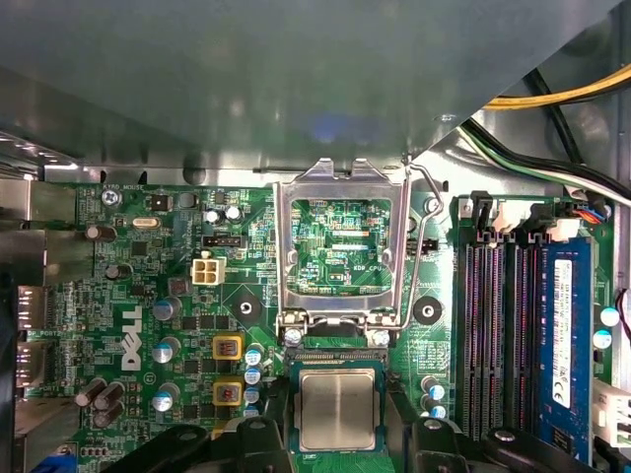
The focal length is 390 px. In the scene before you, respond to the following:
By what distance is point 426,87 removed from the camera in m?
0.08

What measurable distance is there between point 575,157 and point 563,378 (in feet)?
0.32

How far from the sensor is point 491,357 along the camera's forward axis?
0.16 meters

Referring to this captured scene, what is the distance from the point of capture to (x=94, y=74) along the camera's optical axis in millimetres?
75

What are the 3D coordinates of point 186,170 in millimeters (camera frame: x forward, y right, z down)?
(165, -55, -30)

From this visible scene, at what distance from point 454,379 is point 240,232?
109mm

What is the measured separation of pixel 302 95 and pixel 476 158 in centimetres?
11.6

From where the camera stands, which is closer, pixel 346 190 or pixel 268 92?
pixel 268 92

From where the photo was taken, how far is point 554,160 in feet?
0.57

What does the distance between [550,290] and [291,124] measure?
120mm

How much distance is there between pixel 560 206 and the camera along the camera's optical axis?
0.16 m

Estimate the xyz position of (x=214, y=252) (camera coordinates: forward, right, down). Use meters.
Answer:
(0.160, -0.042, 0.005)

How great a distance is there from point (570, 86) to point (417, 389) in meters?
0.15

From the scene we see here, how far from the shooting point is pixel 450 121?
98 mm

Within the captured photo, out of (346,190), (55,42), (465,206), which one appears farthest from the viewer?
(465,206)

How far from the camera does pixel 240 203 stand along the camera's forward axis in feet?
0.53

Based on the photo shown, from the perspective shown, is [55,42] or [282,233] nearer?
[55,42]

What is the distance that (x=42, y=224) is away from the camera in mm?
138

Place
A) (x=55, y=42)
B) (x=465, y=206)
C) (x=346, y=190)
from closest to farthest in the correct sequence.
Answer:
1. (x=55, y=42)
2. (x=346, y=190)
3. (x=465, y=206)

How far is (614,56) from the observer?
177 mm

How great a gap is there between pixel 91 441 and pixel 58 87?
14.2 centimetres

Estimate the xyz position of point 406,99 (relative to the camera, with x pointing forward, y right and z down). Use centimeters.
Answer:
(8.4, 2.0, -3.1)

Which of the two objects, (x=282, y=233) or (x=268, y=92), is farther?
(x=282, y=233)
